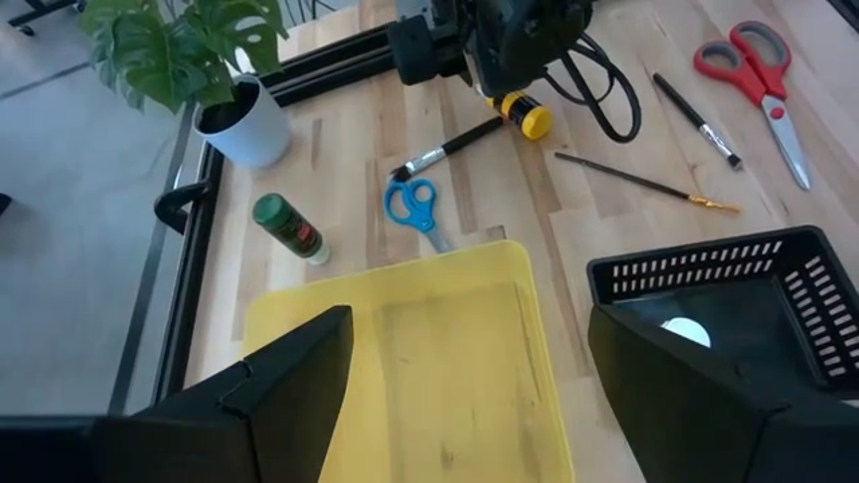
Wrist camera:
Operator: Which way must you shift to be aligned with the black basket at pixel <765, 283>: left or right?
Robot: right
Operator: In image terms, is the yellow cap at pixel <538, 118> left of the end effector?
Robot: no
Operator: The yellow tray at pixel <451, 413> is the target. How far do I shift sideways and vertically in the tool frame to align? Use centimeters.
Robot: right by 0.4 centimeters / down by 20.0 centimeters
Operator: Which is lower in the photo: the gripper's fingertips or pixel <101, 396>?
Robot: pixel <101, 396>
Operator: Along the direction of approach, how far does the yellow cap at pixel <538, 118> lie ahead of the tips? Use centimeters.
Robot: 35.9 centimeters
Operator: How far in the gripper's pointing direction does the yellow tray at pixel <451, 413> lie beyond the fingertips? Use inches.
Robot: 7.7 inches
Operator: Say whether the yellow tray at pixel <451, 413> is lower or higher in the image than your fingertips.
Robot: lower
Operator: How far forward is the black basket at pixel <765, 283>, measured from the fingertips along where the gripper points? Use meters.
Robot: 0.207 meters
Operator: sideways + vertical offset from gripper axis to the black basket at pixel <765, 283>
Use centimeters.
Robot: right by 24.6 centimeters / down by 8.6 centimeters
